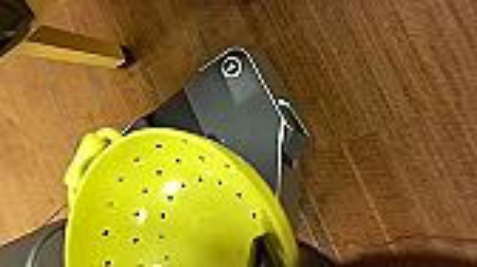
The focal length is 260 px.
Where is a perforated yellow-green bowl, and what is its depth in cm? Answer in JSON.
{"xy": [174, 205], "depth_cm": 16.3}
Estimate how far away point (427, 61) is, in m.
0.759
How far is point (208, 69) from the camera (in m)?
0.727
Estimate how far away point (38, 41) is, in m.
0.795
